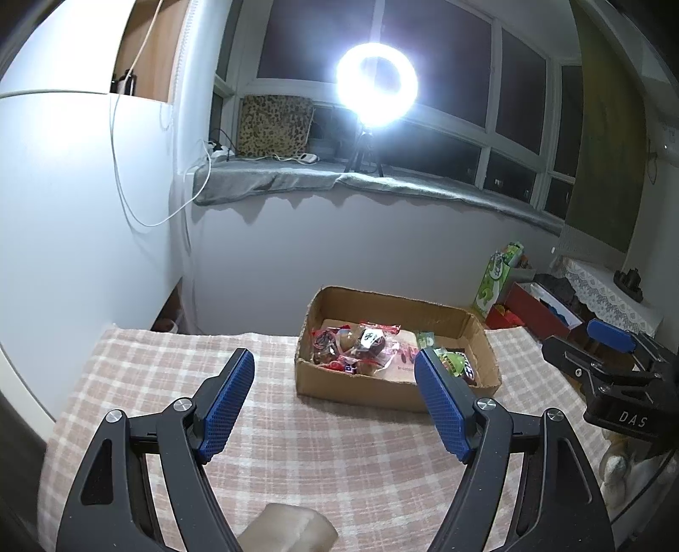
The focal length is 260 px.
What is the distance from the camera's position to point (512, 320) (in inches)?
31.60

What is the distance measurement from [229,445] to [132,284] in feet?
1.351

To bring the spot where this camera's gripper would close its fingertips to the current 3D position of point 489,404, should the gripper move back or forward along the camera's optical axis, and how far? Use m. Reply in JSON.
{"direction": "back", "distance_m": 0.062}

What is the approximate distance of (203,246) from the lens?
2.308ft

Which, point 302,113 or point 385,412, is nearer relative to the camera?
point 385,412

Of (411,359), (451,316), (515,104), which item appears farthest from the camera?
(515,104)

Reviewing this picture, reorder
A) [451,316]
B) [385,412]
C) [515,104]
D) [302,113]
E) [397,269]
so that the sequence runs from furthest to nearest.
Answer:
[515,104]
[302,113]
[397,269]
[451,316]
[385,412]

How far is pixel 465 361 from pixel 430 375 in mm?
287

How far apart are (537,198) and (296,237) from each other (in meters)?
2.069

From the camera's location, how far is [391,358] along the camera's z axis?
0.310 m

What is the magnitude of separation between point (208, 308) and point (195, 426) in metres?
0.837

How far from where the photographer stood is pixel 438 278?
0.898 m

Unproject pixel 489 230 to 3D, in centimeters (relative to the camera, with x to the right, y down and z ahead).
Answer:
(57.3, -19.1, 83.6)

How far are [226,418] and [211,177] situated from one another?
69.0 cm

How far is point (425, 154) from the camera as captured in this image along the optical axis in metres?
1.396

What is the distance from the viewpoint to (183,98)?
48.6cm

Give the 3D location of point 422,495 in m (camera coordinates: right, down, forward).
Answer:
(0.090, 0.218, 0.189)

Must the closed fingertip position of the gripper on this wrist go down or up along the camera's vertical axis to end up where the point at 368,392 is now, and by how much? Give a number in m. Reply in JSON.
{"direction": "down", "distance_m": 0.088}

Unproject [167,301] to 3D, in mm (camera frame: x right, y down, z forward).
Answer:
(-543, 63, 726)

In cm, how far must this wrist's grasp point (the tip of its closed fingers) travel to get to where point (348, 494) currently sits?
18.3

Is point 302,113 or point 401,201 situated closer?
point 401,201

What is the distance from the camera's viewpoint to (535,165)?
147.5 centimetres

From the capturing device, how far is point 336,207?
2.353 feet

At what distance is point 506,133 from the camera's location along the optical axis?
1342 mm

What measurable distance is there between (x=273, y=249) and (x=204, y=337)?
436 mm

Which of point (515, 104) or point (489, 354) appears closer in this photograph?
point (489, 354)

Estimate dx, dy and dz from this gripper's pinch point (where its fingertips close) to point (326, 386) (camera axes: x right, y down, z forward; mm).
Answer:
(-9, 81, 146)
